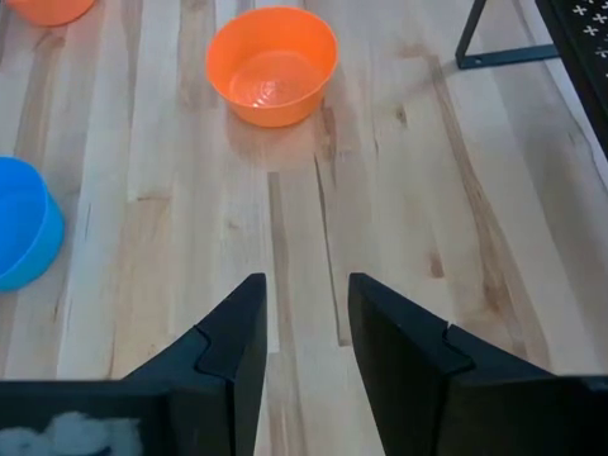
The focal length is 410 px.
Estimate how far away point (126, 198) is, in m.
0.376
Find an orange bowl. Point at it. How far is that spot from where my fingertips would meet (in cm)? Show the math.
Where the fingertips would meet: at (318, 296), depth ~ 10.9 cm
Orange bowl: at (272, 52), depth ~ 41.3 cm
Forward = object depth - fingertip depth = 41.3 - 10.9 = 30.4 cm
Right of the fingertips ~ -1.6 cm
Down from the fingertips ~ -19.3 cm
Total distance = sqrt(forward**2 + right**2 + down**2) = sqrt(30.4**2 + (-1.6)**2 + (-19.3)**2) = 36.0 cm
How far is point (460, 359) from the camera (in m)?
0.063
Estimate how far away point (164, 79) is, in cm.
42.8
